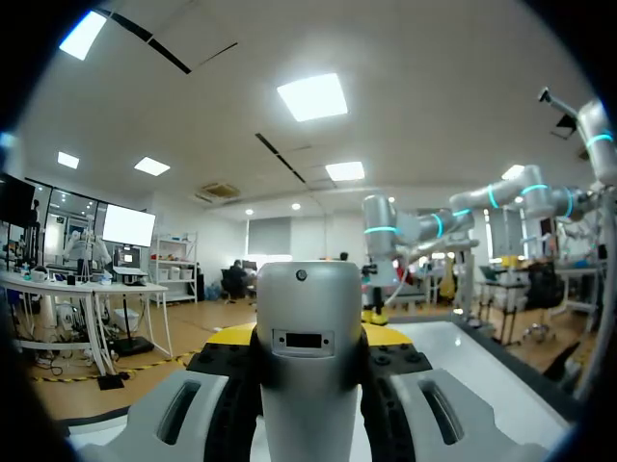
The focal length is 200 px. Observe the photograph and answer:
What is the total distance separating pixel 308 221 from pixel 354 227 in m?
1.188

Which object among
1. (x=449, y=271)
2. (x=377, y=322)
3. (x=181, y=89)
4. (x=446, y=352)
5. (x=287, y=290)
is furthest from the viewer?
(x=449, y=271)

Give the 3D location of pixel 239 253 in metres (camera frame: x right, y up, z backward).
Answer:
(-2.166, -0.468, -5.743)

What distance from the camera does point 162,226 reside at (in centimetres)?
384.8

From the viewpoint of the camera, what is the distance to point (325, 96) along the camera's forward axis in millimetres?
1664

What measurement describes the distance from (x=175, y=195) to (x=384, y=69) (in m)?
4.926

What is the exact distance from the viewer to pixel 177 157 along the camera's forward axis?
257.6cm

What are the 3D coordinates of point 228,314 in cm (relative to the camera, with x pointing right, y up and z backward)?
(-164.2, -149.5, -355.4)

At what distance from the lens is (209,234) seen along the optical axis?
16.478 feet

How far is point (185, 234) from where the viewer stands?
14.411 feet

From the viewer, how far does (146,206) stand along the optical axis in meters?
3.700

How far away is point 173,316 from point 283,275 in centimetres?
386.7

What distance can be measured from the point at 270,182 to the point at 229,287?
2.946 meters

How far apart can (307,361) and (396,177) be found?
13.172ft

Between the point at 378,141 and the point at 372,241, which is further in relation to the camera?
the point at 378,141

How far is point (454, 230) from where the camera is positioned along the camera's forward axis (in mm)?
705

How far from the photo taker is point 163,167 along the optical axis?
9.095 feet

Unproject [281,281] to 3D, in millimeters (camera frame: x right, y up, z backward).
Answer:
(-13, -18, -80)

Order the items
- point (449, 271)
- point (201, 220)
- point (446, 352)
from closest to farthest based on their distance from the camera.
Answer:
point (446, 352) → point (449, 271) → point (201, 220)

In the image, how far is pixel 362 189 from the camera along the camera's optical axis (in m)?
4.077

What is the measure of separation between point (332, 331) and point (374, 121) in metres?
2.606

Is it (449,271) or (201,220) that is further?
(201,220)

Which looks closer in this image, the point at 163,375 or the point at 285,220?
the point at 163,375
